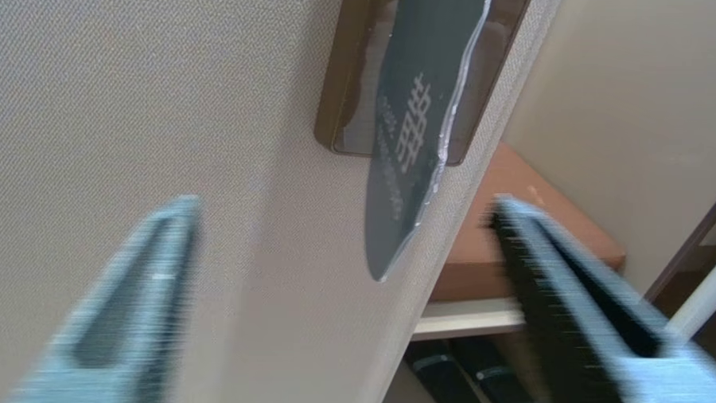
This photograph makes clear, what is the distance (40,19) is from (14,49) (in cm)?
1.6

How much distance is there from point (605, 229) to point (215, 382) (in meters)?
0.861

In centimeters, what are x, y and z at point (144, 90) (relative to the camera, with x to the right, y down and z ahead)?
(-9.0, -4.6, 21.0)

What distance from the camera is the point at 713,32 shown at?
32.63 inches

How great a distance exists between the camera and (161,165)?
230mm

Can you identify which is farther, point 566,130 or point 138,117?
point 566,130

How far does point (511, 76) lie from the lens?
26.0cm

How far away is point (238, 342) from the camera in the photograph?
0.999ft

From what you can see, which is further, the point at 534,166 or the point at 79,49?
the point at 534,166

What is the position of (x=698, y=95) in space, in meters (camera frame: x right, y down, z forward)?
(0.515, -0.159, 0.849)

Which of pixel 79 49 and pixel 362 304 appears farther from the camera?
pixel 362 304

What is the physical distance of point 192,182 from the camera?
23.9 cm

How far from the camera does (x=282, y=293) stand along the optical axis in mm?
295

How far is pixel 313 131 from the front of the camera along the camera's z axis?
244 mm

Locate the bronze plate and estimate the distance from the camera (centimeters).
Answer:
(348, 63), 21.9 centimeters

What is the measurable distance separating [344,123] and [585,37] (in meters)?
0.949

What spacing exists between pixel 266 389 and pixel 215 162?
17.4 cm

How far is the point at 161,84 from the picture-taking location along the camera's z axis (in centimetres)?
21.2
